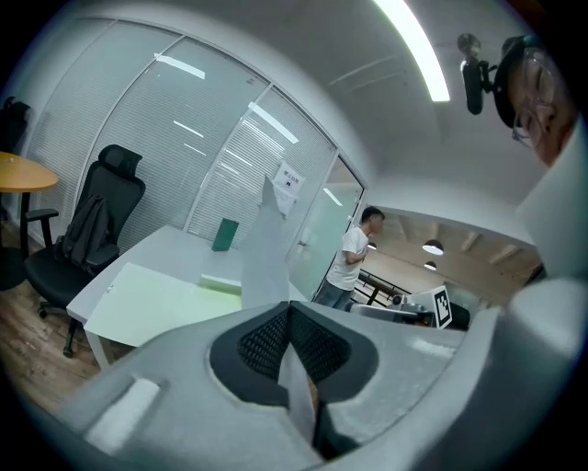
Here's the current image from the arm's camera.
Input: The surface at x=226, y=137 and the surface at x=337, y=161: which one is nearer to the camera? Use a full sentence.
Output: Depth-wise, of the surface at x=226, y=137 and the surface at x=337, y=161, the nearer is the surface at x=226, y=137.
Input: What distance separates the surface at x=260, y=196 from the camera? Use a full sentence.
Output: From the lens, the surface at x=260, y=196 is about 1.30 m away.
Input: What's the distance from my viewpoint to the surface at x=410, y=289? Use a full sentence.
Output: In this image, the depth of the surface at x=410, y=289 is roughly 3.93 m.
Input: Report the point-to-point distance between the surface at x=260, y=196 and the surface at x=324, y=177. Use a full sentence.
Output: A string stretched from the surface at x=260, y=196 to the surface at x=324, y=177 would measure 0.89 m.
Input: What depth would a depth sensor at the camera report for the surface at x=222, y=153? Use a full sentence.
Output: The photo places the surface at x=222, y=153 at a depth of 1.02 m.
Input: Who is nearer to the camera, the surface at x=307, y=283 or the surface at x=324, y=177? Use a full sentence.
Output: In this photo, of the surface at x=307, y=283 and the surface at x=324, y=177, the one closer to the camera is the surface at x=324, y=177.
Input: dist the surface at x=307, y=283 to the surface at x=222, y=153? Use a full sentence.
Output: The estimated distance from the surface at x=222, y=153 to the surface at x=307, y=283 is 1.97 m.
